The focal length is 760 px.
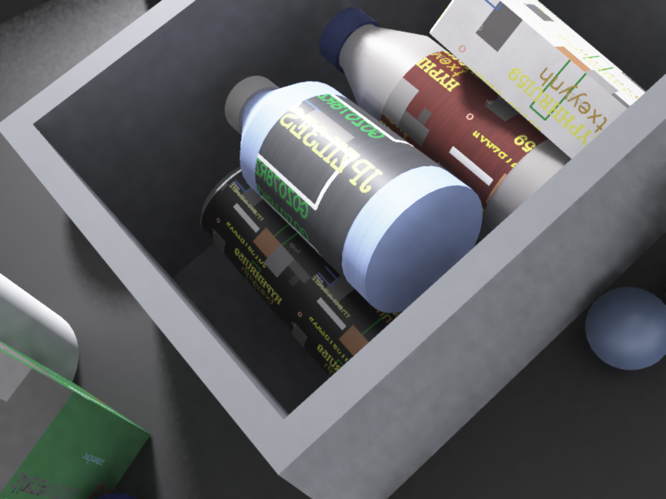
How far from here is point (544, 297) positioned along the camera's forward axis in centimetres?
33.5

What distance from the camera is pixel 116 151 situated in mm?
370

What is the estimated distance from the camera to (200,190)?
1.427 feet

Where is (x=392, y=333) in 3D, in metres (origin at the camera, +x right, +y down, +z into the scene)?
(0.020, 0.029, 0.257)

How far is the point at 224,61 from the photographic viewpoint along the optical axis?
0.379m

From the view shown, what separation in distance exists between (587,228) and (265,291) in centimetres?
15.2

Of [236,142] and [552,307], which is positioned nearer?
[552,307]

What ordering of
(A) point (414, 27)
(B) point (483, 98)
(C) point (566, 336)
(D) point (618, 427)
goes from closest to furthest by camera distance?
(B) point (483, 98), (D) point (618, 427), (C) point (566, 336), (A) point (414, 27)

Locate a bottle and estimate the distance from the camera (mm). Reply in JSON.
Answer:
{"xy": [442, 111], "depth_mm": 331}

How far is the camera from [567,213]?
270 mm

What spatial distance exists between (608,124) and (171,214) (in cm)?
24.3

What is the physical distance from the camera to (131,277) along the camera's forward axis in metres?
0.285

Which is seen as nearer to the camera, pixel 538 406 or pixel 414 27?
pixel 538 406

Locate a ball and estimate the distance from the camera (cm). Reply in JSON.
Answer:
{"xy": [628, 328], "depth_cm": 37.4}

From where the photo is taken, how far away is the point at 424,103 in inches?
13.18

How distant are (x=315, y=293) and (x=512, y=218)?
11.6 cm

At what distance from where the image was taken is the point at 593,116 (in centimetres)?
30.0

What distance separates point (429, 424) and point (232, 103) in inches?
7.05

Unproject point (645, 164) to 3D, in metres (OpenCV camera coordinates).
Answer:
(0.123, -0.034, 0.299)
